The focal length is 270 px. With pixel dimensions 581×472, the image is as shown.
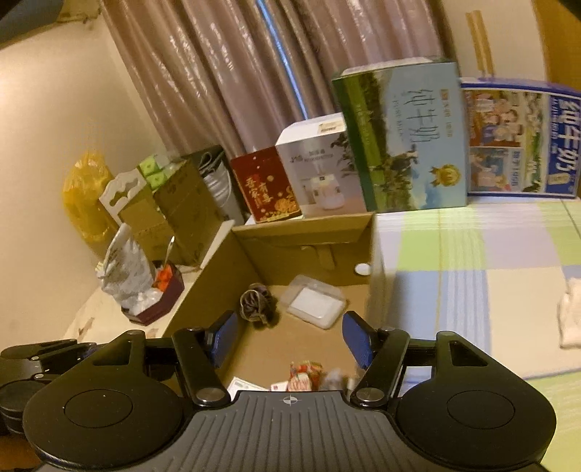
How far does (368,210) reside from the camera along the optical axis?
1.694 feet

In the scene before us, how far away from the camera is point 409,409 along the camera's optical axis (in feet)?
0.161

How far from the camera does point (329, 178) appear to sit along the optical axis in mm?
490

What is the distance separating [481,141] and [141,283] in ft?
3.974

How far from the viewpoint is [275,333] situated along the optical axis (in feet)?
1.282

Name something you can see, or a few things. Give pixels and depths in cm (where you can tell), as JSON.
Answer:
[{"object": "dark scrunchie", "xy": [256, 303], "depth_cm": 38.8}, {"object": "clear plastic case", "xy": [316, 300]}, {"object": "open cardboard box", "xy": [203, 286], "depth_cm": 34.1}, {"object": "white cloth", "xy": [570, 312]}]

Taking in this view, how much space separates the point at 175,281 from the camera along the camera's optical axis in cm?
101.9

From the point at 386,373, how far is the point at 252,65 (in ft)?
4.988

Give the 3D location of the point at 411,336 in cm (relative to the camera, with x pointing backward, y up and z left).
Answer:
(-31.1, -11.1, -15.6)

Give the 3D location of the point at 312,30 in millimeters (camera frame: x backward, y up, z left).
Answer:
(-973, 1046, -108)

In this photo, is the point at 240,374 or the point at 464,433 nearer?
the point at 464,433

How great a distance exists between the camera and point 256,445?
42 mm

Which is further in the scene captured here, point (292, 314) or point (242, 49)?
point (242, 49)

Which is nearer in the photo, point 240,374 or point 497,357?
point 497,357

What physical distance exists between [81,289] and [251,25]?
1.747 m

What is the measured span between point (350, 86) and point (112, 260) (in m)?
1.045

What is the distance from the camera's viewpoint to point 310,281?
16.04 inches

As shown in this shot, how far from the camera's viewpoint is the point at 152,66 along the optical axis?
129.2cm
